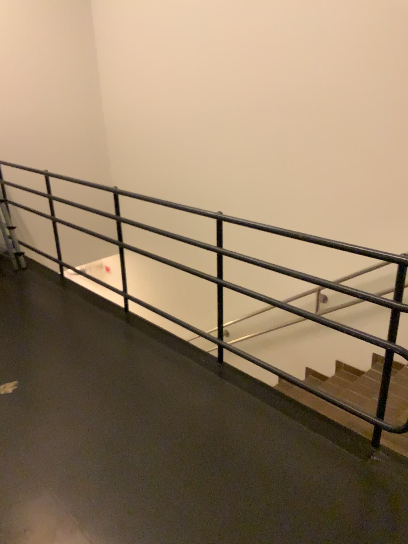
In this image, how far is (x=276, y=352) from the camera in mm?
4016

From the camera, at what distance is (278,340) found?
3.95 meters

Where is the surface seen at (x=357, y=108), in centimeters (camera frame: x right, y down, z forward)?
(96, -98, 284)

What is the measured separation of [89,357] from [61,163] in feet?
8.63

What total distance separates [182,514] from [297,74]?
2.71 meters

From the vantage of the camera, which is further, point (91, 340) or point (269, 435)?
point (91, 340)

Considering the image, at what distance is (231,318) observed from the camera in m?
4.25

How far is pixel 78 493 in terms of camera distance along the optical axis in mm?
1800

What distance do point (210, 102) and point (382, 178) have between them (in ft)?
5.21

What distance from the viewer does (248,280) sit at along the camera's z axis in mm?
3863

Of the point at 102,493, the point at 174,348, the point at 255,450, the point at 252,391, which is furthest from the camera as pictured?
the point at 174,348

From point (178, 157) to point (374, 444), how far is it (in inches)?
118

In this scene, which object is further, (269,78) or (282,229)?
(269,78)

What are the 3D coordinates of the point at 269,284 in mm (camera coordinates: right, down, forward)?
(547, 153, 3729)

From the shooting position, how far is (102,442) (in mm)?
2053

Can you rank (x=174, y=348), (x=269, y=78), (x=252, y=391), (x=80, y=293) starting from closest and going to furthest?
(x=252, y=391)
(x=174, y=348)
(x=269, y=78)
(x=80, y=293)

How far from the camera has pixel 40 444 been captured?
205 cm

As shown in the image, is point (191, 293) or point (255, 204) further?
point (191, 293)

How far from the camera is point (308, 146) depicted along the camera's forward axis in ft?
10.4

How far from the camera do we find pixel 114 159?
493cm

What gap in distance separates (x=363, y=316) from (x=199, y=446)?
1718 mm

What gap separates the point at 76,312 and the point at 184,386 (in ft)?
3.96

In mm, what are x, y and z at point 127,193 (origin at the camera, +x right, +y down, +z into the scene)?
(-468, -450, 2820)
